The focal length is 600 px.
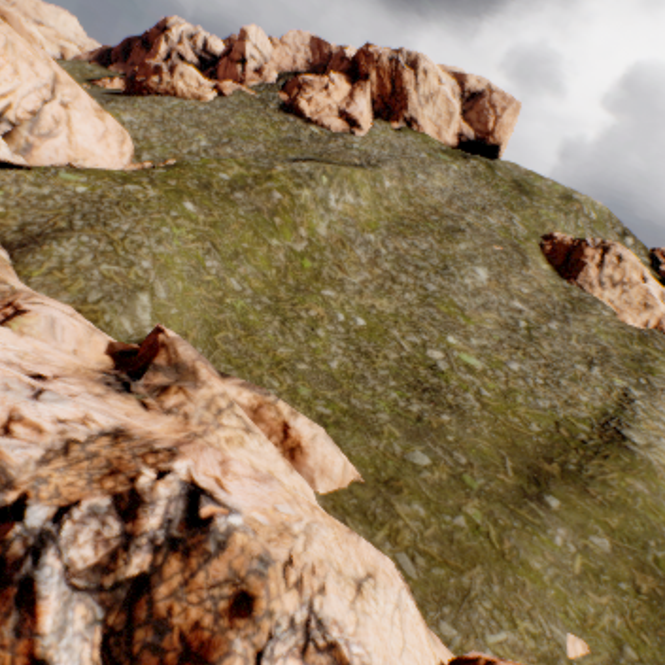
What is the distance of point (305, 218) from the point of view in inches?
1968

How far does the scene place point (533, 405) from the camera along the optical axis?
130ft

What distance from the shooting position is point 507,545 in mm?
25584

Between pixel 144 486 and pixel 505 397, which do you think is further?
pixel 505 397

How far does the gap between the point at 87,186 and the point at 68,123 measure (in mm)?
6793

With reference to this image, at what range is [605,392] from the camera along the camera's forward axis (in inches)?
1725

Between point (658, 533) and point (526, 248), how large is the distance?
43002 millimetres

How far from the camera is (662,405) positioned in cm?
4427

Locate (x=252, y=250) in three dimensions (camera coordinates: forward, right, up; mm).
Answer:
(43236, -5832, 5960)

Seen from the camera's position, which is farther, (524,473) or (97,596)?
(524,473)

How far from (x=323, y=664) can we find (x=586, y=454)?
26.4m

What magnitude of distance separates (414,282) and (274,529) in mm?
39057

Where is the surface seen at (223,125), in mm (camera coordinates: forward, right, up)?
(73517, -13415, 25451)

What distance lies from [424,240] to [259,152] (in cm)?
2350

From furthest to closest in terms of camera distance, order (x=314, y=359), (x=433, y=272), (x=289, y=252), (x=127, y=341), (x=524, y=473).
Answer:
(x=433, y=272) > (x=289, y=252) > (x=314, y=359) > (x=524, y=473) > (x=127, y=341)

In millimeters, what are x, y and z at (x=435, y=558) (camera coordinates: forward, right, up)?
(23521, 3929, -8672)

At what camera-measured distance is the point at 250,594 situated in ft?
40.8

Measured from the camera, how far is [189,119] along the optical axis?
235 feet

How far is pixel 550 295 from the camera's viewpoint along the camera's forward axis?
58.9 meters

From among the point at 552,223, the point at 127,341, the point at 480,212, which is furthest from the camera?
the point at 552,223

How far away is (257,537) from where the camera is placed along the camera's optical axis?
1330 centimetres

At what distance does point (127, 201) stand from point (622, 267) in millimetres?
51998

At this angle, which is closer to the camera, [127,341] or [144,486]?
[144,486]
